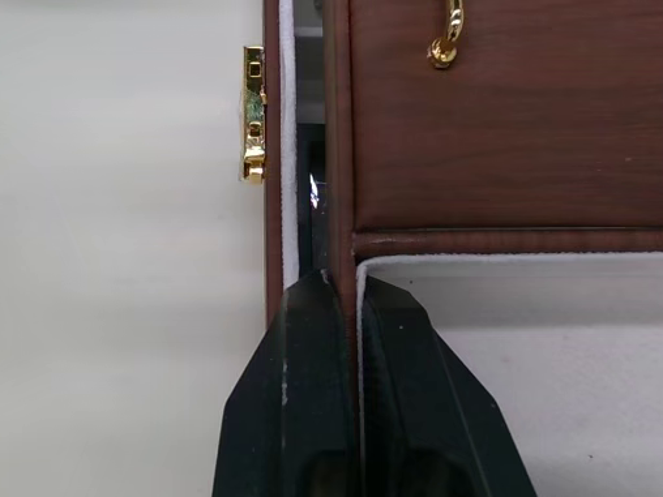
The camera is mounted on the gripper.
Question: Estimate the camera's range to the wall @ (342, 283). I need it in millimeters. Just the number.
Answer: 81

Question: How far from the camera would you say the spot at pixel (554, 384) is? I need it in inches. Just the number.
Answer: 4.3

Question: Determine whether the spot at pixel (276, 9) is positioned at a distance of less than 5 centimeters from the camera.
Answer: no

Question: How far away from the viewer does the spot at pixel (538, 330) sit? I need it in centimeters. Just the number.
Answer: 11.1

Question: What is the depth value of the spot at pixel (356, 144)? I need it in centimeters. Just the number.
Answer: 9.1

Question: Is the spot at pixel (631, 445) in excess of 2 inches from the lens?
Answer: yes

